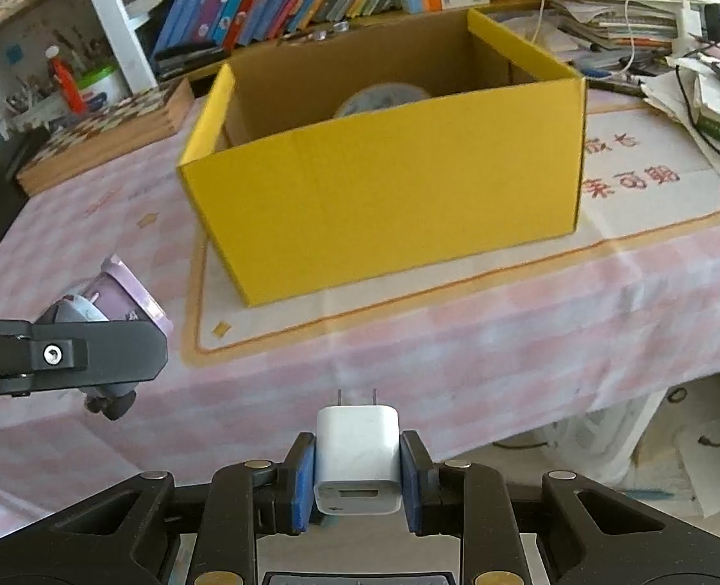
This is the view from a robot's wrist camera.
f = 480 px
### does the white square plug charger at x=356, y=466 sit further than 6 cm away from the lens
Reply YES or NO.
YES.

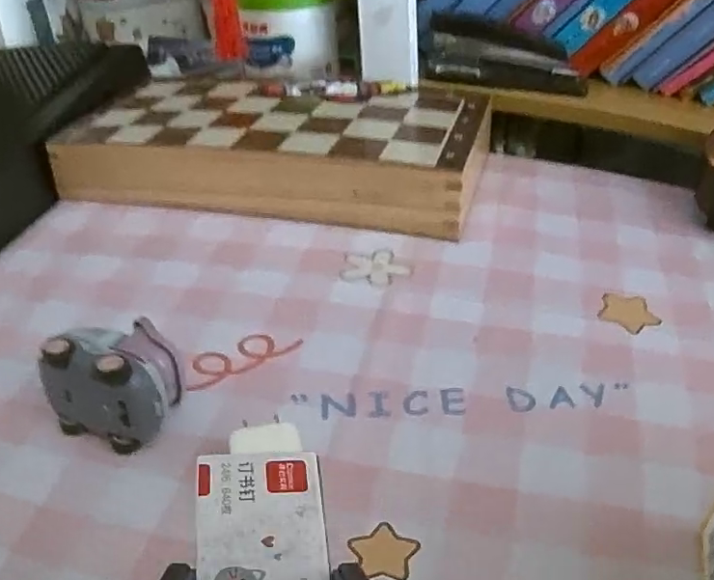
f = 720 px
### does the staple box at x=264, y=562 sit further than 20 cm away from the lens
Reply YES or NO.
NO.

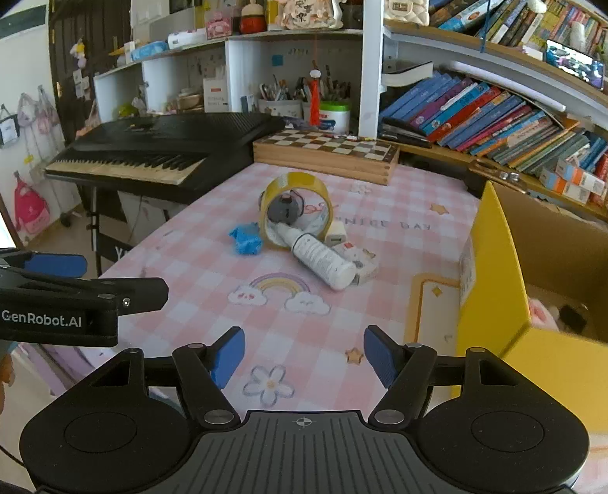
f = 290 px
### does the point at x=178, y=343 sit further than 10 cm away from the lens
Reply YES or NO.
YES.

